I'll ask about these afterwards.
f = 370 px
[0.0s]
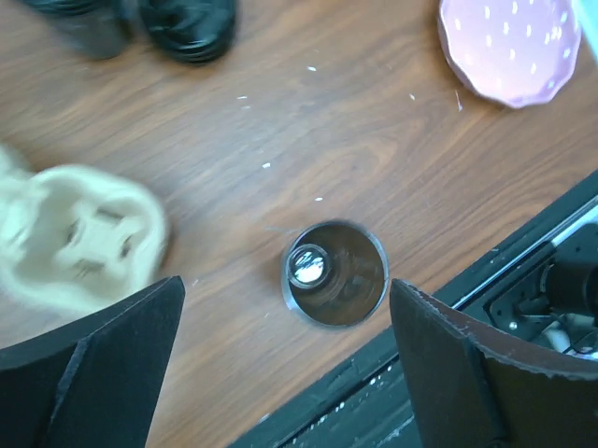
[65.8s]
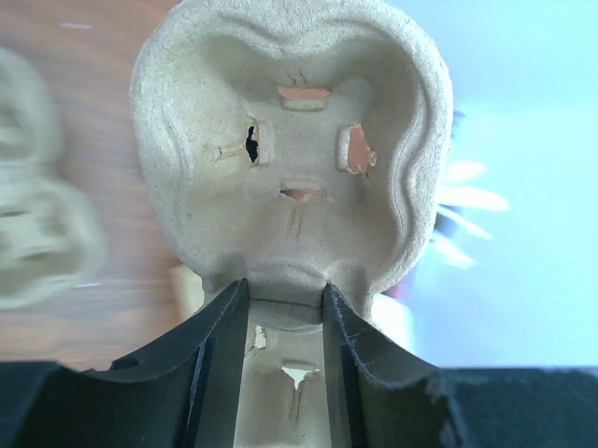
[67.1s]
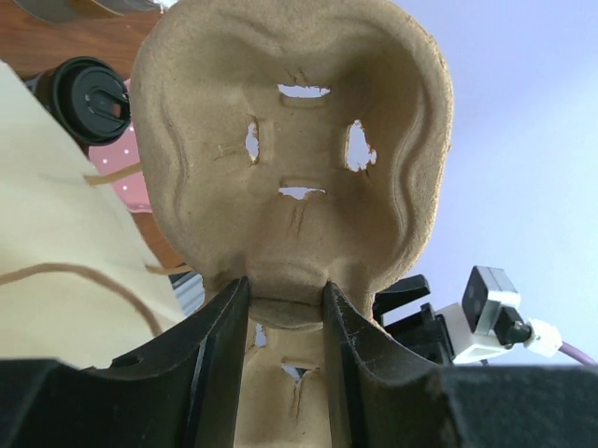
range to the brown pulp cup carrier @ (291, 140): 5.7 inches
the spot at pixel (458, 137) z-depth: 22.2 inches
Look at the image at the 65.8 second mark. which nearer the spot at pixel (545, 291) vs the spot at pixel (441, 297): The spot at pixel (545, 291)
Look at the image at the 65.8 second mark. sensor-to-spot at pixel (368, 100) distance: 5.1 inches
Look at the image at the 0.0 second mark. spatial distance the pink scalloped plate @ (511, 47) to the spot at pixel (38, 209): 20.7 inches
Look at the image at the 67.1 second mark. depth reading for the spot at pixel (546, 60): 19.5 inches
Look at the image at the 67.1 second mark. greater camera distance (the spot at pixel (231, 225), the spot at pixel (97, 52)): The spot at pixel (97, 52)
